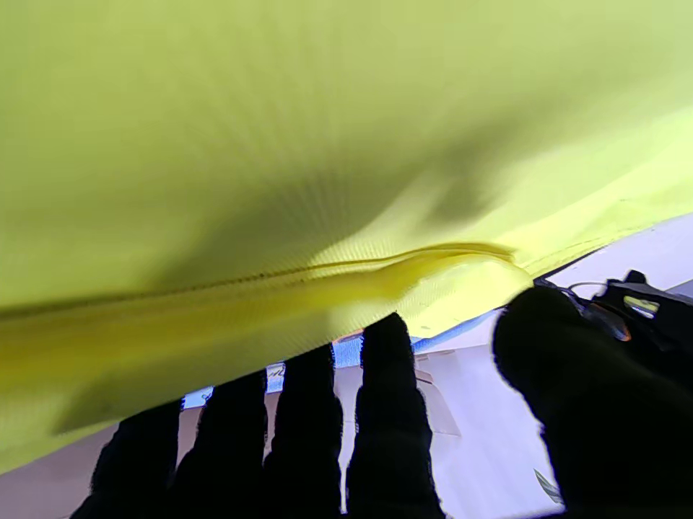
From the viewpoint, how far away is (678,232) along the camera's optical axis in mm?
386

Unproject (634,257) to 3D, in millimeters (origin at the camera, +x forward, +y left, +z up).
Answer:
(421, -287, 2)

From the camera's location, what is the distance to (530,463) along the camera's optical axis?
752mm

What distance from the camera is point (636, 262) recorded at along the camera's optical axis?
44.4 centimetres

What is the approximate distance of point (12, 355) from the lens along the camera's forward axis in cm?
6.5

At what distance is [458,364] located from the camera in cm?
81.4

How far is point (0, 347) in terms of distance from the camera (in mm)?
65

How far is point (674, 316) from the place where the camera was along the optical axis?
0.727 ft

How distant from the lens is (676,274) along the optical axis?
0.610 metres

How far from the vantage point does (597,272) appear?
0.431 metres
